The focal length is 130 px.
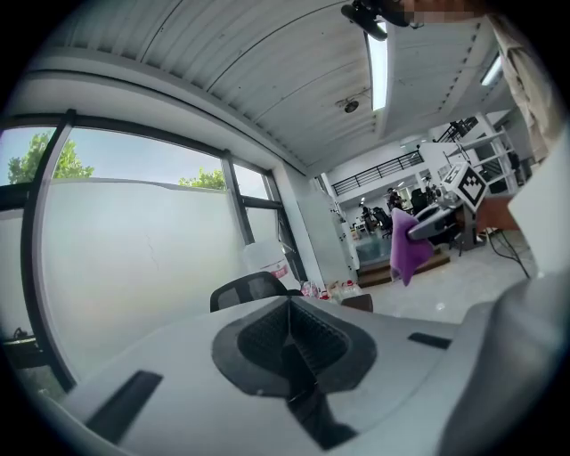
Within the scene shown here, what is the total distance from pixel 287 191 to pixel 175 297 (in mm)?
2037

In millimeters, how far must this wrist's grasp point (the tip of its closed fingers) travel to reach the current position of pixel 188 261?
1125

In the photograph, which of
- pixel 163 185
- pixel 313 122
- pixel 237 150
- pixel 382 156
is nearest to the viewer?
pixel 163 185

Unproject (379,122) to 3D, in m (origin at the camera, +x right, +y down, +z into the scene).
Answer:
(1.785, -2.009, 1.859)

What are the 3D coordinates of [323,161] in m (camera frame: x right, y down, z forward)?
(0.907, -1.597, 2.998)

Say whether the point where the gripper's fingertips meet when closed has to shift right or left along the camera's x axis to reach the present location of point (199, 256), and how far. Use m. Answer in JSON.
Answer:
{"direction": "left", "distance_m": 0.726}

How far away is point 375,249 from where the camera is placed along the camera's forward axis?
12.101ft

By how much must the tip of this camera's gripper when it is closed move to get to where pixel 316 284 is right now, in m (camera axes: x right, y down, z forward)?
(0.483, 0.869, 1.935)

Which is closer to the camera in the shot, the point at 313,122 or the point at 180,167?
the point at 180,167

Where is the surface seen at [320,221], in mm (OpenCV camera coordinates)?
(510, -94, 1980)

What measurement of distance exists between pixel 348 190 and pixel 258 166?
594.6 centimetres

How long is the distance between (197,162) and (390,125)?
3699mm

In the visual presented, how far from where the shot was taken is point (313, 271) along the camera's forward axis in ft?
6.796

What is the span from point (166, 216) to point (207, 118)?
1031 millimetres

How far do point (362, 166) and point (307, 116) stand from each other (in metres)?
6.008

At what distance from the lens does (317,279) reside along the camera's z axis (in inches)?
80.24

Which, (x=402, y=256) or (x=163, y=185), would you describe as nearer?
(x=402, y=256)

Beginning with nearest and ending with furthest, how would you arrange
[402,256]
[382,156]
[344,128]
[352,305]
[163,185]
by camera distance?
[402,256] < [163,185] < [352,305] < [344,128] < [382,156]

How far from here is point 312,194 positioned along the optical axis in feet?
6.614

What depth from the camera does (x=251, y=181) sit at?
2.033 m

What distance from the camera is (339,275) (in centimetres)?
186.8

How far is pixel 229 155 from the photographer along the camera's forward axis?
1552mm

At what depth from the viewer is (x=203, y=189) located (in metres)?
1.205

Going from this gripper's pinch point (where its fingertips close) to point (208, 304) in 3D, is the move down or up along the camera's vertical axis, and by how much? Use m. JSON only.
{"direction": "down", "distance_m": 0.567}

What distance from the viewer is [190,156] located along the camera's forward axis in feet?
3.883

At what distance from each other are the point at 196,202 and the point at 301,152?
2.342 metres

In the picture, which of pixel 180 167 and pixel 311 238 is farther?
pixel 311 238
